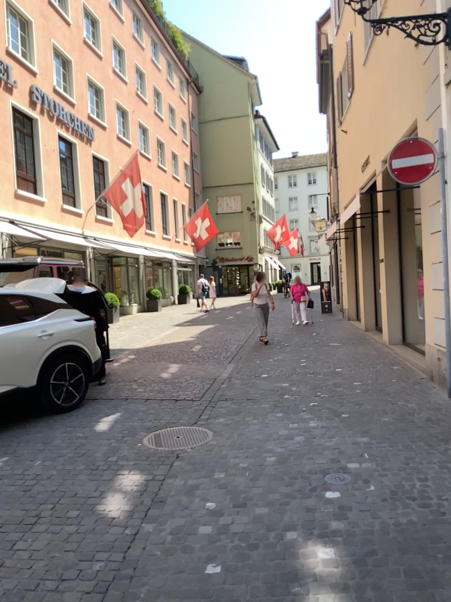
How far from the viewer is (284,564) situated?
8.81ft

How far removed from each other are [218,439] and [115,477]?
1.15 metres

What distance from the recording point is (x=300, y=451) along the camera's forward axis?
4.35 meters

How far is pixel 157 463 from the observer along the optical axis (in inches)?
169

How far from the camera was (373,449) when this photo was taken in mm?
4266

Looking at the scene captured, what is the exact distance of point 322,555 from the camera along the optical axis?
2.74 metres

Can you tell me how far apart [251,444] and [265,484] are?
894 mm

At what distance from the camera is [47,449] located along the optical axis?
476 cm

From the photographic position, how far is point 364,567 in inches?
103

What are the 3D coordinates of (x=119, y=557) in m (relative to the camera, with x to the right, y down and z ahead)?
(-0.62, 1.49, 2.88)

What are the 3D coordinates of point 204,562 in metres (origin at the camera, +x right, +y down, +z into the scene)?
(-0.12, 1.47, 2.77)

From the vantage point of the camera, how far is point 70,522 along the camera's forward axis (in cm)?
331

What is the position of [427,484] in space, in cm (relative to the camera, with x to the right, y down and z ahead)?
(143, 131, 352)

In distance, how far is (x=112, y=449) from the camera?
4.67 meters
